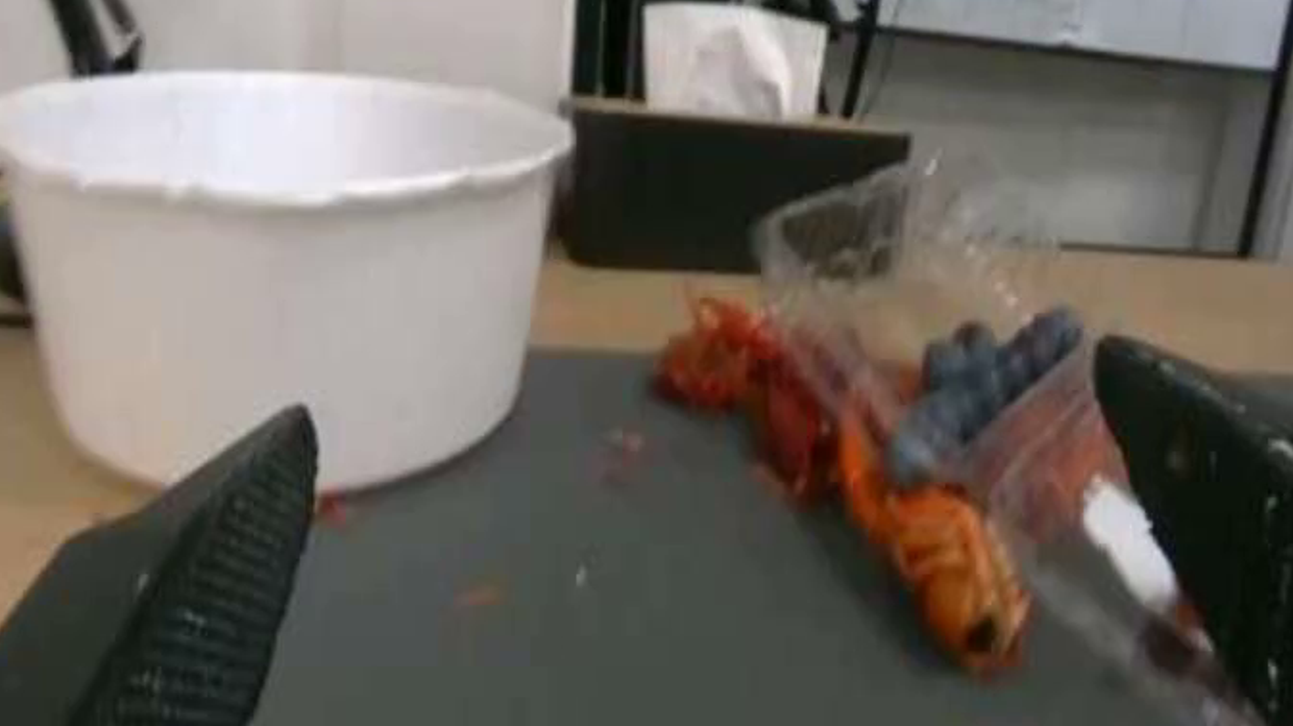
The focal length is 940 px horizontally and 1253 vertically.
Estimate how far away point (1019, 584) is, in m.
0.293
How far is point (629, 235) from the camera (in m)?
0.609
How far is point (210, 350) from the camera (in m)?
0.305
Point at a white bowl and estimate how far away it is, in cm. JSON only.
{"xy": [254, 242], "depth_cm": 29.0}
